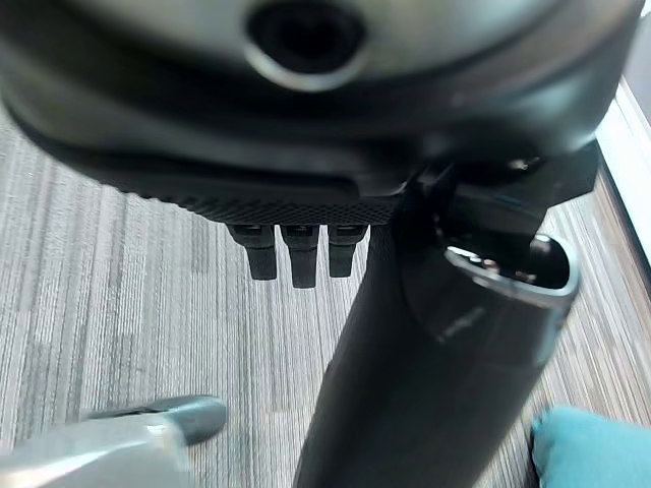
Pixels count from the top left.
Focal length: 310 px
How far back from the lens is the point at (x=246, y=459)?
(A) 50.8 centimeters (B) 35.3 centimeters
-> A
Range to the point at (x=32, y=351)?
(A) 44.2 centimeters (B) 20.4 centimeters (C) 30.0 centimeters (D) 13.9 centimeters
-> A
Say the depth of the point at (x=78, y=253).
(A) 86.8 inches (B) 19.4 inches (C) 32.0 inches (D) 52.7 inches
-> B
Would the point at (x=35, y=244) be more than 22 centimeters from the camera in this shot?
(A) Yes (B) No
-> A
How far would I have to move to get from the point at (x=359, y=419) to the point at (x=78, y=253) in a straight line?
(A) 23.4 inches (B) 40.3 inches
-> A
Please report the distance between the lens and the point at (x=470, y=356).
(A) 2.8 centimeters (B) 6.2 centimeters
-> B
